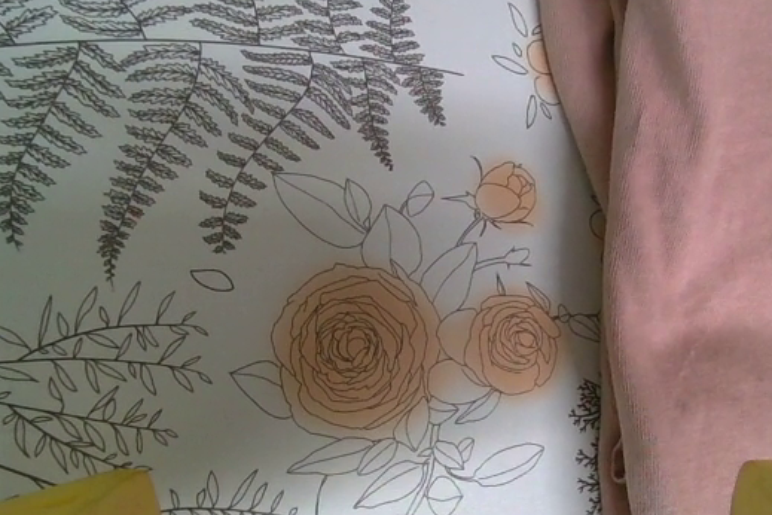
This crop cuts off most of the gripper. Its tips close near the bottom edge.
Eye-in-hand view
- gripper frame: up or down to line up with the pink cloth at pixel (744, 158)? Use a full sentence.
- To aim directly at the pink cloth at pixel (744, 158), the end effector must shift, in its own frame, up.
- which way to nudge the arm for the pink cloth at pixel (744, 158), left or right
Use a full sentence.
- In the photo, the pink cloth at pixel (744, 158) is found to the right of the gripper.
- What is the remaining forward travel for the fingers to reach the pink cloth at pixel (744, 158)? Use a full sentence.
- To be level with the pink cloth at pixel (744, 158), the gripper must still advance 8.7cm.
